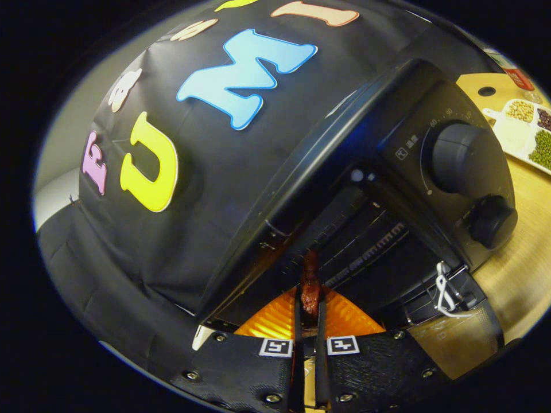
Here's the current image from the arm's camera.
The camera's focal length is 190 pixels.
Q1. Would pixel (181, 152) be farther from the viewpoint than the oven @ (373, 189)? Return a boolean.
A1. true

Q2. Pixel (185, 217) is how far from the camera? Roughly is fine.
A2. Roughly 552 mm from the viewpoint.

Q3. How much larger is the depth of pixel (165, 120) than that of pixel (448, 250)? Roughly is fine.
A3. About 357 mm further away.

